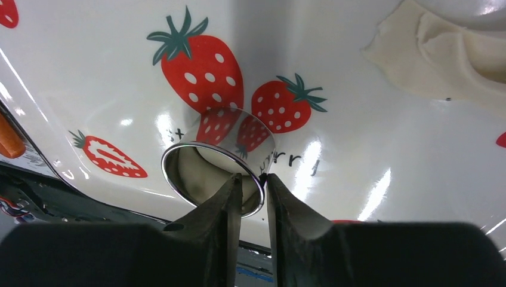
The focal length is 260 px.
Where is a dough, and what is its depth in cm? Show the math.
Position in the image: (440, 60)
Edges: (428, 97), (458, 26)
Size in pixels = sqrt((458 - 428)^2 + (97 - 26)^2) = 77 px
Real size ≈ 3.0 cm
Depth = focal length * real size / size in pixels = 260 * 3.0 / 77 = 10.1 cm
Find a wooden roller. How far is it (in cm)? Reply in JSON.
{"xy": [13, 147], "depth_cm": 24.0}
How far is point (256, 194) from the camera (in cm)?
14.9
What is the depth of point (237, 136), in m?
0.133
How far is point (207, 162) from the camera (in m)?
0.175
